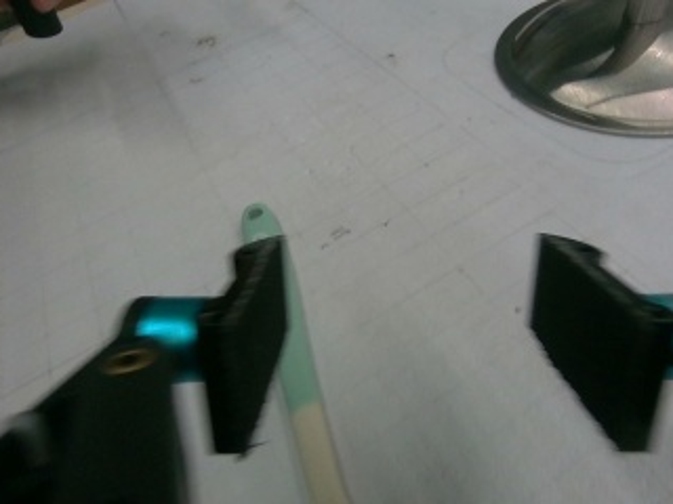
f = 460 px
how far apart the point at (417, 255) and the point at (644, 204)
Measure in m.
It's about 0.094m.

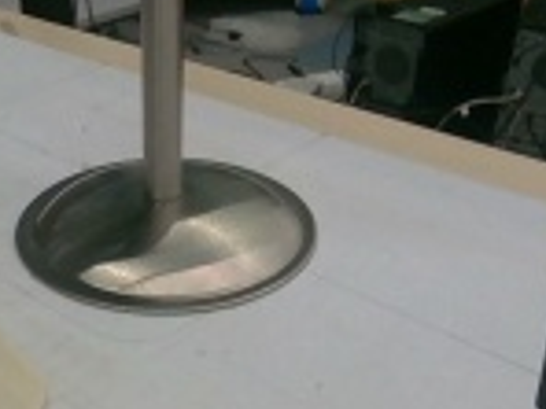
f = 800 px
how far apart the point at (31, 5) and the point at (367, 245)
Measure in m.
It's about 1.244m.

